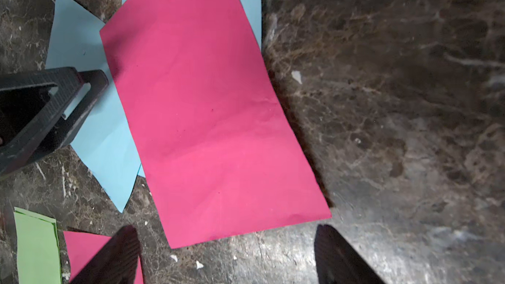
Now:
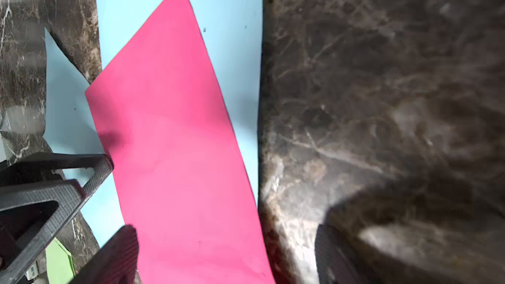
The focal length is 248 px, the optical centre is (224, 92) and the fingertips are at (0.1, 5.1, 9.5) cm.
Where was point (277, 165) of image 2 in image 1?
[273, 20]
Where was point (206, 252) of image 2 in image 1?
[218, 113]
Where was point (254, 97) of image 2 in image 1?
out of view
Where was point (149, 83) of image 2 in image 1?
out of view
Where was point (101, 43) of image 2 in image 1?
out of view
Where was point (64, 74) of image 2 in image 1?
[75, 24]
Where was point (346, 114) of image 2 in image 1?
out of view
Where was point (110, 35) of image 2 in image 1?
out of view
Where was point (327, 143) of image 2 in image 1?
out of view
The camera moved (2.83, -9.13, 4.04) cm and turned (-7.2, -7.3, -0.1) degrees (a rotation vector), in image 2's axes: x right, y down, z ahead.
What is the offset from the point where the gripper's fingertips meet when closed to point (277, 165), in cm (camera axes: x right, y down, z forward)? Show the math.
In image 1: (273, 20)
Lens distortion: small
Without the rotation = (273, 20) rotated by (7.2, 7.3, 0.1) degrees = (310, -18)
Shift in y = -18 - 165 = -183 px
Pixels from centre = -18 - 92 = -110 px
Depth = (focal length * move down - pixels from centre * move ahead) / shift = (248 * (-9.13) - (-110) * 4.04) / (-183) = (-2264.24 - (-444.4)) / (-183) = -1819.84 / (-183) = 9.9 cm
Right of the camera ~ 2.2 cm
Down from the camera ~ 2.7 cm
From the fingertips = (right, down, depth) - fingertips = (2.2, 2.7, 9.9) - (0.1, 5.1, 9.5) = (2.1, -2.4, 0.4) cm
Would the fingertips close on that exact spot? no
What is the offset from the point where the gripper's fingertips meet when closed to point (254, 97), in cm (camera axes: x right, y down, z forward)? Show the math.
In image 1: out of view, so can't triangulate
Depth by eye ~ 10.7 cm
Right of the camera = (x - centre x) * depth / focal length = (254 - 224) * 10.7 / 248 = 1.3 cm
Down from the camera = (y - centre y) * depth / focal length = (97 - 92) * 10.7 / 248 = 0.2 cm
From the fingertips = (right, down, depth) - fingertips = (1.3, 0.2, 10.7) - (0.1, 5.1, 9.5) = (1.2, -4.9, 1.2) cm
Would the fingertips close on that exact spot? no
